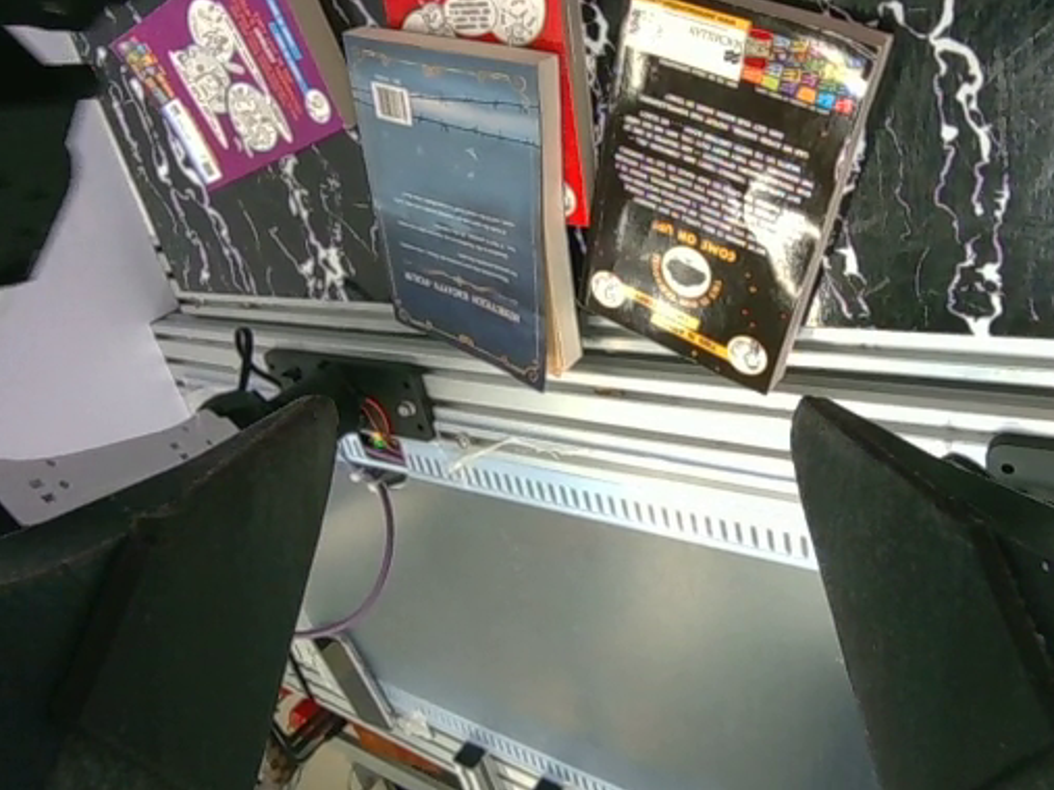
> If arms enter from the left and right edges of the photo and the nearer arm always does the grasp, should the right arm take the purple-backed book near (240, 65)?
1. yes 2. no
2. no
> If this photo were printed on clear film and viewed from the front, would the purple-backed book near (240, 65) be on the right or left of the blue book near (458, 113)?
1. left 2. right
1. left
> To touch the black book near (743, 96), would the camera have to travel farther than the purple-backed book near (240, 65) is from it?
1. no 2. yes
1. no
> Considering only the black book near (743, 96) and the purple-backed book near (240, 65), is the purple-backed book near (240, 65) in the foreground or the background?
1. the background 2. the foreground
1. the background
> Sweeping your eyes across the image from left to right, which do you reach first, the blue book near (458, 113) or the black book near (743, 96)?
1. the black book 2. the blue book
2. the blue book
